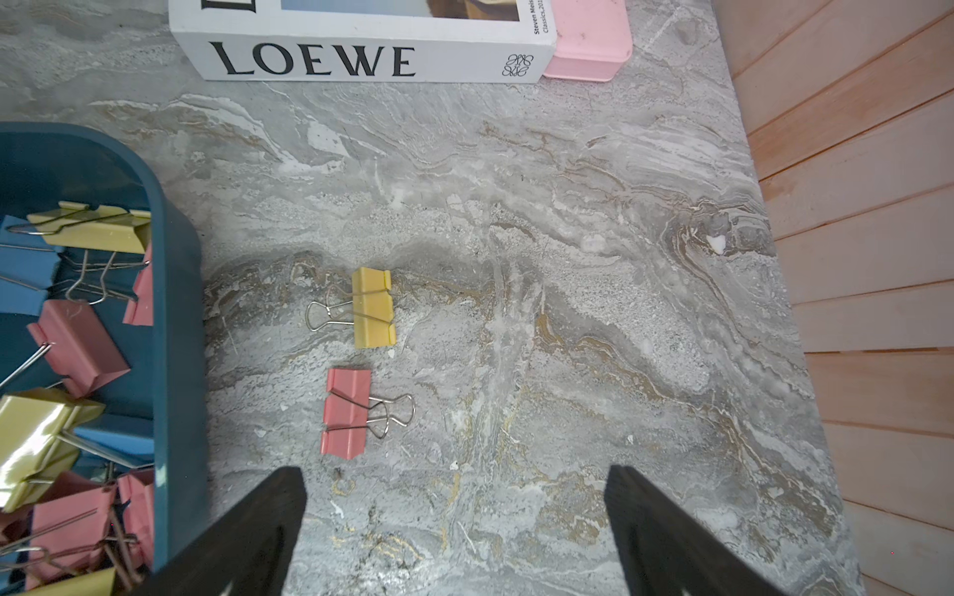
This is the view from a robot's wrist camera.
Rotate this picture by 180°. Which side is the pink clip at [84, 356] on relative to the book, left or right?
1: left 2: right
2
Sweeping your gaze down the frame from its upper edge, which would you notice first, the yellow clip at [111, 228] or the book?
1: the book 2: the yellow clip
1
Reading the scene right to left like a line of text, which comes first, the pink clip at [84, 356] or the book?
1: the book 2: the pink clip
1
